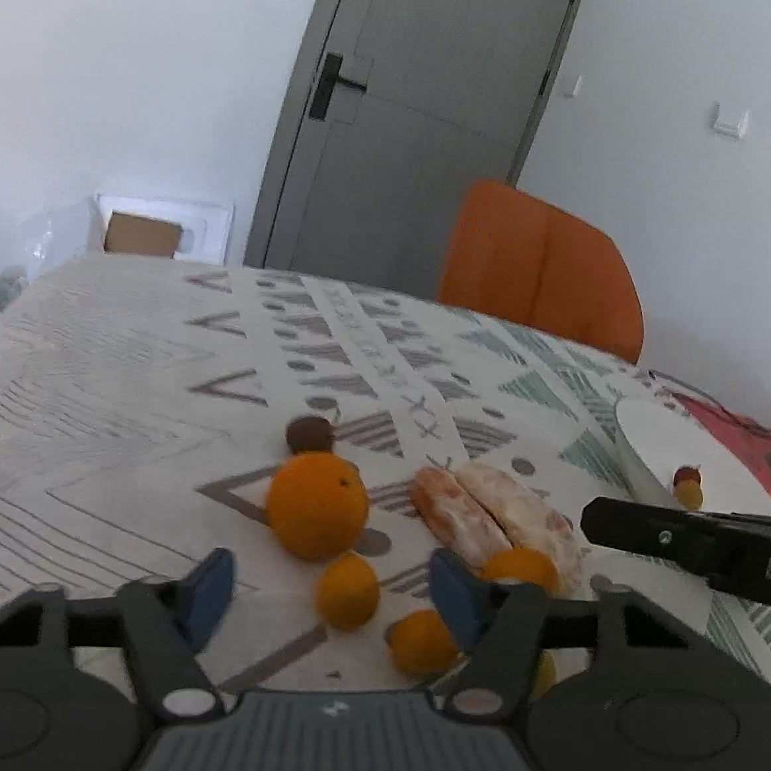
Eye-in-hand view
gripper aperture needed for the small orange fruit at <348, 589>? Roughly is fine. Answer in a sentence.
Side to side, the width of the small orange fruit at <348, 589> is about 2 centimeters.

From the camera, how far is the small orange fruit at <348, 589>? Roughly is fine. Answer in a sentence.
The range from the camera to the small orange fruit at <348, 589> is 17 centimeters.

